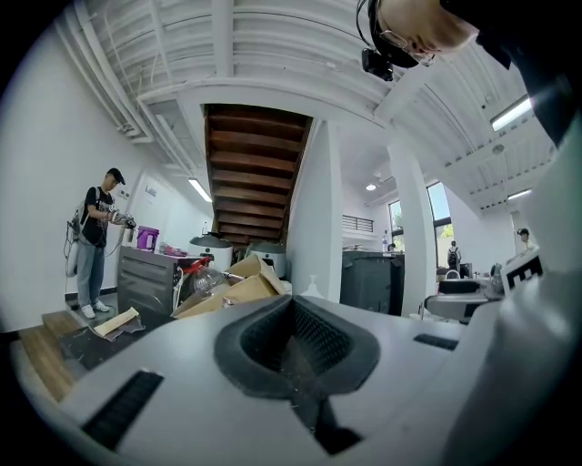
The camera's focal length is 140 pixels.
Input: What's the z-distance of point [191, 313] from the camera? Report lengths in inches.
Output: ~20.2 inches
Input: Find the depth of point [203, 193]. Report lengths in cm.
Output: ~276.2 centimetres
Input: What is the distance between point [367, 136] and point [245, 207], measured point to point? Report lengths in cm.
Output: ~201.4 centimetres
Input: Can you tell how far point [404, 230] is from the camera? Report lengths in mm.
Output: ~1141 millimetres
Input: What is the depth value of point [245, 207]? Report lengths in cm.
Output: ~218.6 centimetres
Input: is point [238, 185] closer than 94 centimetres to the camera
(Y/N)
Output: N
